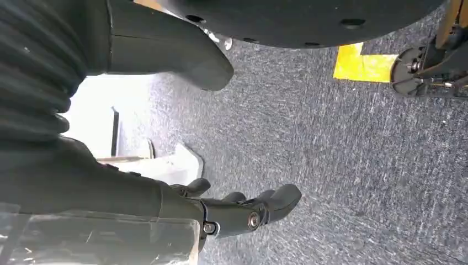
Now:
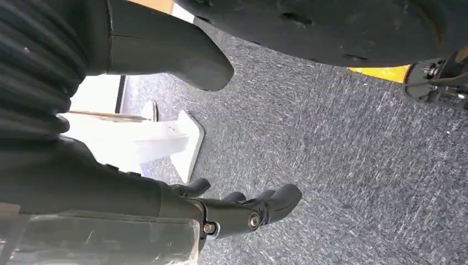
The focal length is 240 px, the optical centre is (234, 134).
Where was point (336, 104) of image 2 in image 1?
[330, 112]
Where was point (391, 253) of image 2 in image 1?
[417, 256]
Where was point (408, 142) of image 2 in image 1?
[408, 137]
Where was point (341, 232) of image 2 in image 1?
[361, 242]
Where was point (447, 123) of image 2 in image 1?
[441, 113]
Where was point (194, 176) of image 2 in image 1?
hidden
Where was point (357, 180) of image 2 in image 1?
[365, 184]
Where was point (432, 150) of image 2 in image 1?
[433, 142]
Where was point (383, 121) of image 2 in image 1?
[378, 122]
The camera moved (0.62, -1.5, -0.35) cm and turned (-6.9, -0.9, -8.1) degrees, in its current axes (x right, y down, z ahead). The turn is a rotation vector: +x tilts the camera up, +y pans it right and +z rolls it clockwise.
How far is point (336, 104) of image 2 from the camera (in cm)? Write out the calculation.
In image 1: (330, 112)
Lens distortion: small
Corrected for the turn = (330, 112) rotated by (6.9, 0.9, 8.1) degrees = (340, 97)
Parallax in y = 97 − 104 = -7 px, too small to triangulate
Estimated depth ≈ 55.8 cm
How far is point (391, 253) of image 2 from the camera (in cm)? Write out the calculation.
In image 1: (417, 256)
Lens distortion: small
Corrected for the turn = (417, 256) rotated by (6.9, 0.9, 8.1) degrees = (396, 246)
Parallax in y = 246 − 253 = -7 px, too small to triangulate
Estimated depth ≈ 46.8 cm
